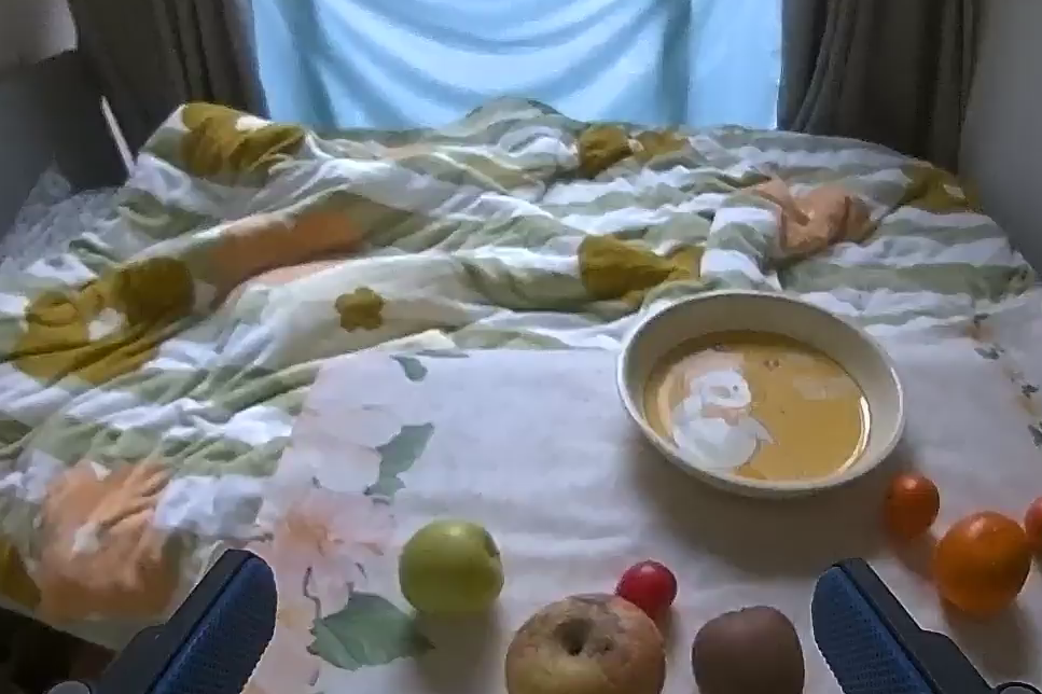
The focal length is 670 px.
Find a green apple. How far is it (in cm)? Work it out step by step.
Location: (453, 570)
Endpoints: (399, 567), (501, 567)
Size in pixels = 501 - 399 = 102 px
Real size ≈ 5.2 cm
Distance from the camera = focal length · real size / size in pixels = 670 · 5.2 / 102 = 34.2 cm
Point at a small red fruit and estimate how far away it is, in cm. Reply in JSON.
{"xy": [644, 585], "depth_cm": 32.7}
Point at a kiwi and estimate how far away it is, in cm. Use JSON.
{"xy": [746, 657], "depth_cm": 27.5}
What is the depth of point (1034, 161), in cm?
101.4
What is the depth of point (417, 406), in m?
0.47
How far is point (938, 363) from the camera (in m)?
0.48
